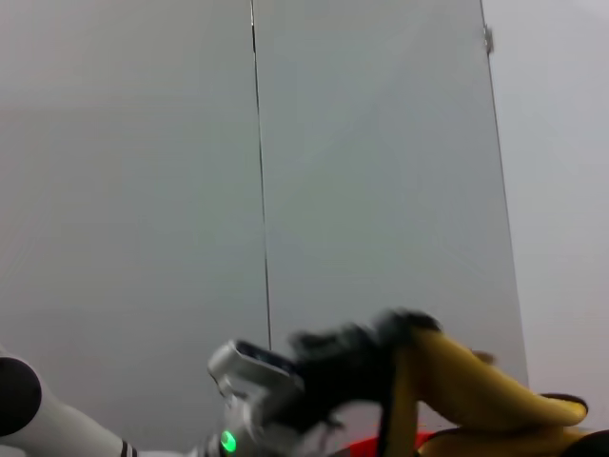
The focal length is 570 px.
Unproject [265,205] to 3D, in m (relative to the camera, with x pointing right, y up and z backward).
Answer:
(-0.063, 0.037, -0.814)

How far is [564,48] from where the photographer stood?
0.794 metres

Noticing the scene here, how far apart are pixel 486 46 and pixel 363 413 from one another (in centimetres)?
60.6

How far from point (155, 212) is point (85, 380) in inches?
9.00

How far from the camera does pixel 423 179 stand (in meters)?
0.877

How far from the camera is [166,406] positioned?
737 millimetres

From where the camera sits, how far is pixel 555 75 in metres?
0.811

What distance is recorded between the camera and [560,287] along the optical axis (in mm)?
800

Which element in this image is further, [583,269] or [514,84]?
[514,84]

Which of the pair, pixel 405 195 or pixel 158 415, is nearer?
pixel 158 415

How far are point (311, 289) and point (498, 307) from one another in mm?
287

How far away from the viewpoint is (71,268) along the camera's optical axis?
742 mm

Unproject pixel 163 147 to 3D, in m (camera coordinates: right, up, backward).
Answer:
(-0.202, 0.115, -0.792)

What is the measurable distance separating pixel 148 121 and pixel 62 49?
0.481 feet

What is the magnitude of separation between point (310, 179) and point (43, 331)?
40.3 cm

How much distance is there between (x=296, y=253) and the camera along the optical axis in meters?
0.813

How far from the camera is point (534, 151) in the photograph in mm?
846

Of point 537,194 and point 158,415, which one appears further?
point 537,194

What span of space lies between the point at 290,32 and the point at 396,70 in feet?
0.563

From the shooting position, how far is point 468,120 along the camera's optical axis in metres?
0.909

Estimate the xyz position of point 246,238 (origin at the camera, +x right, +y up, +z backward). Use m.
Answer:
(-0.088, -0.010, -0.800)
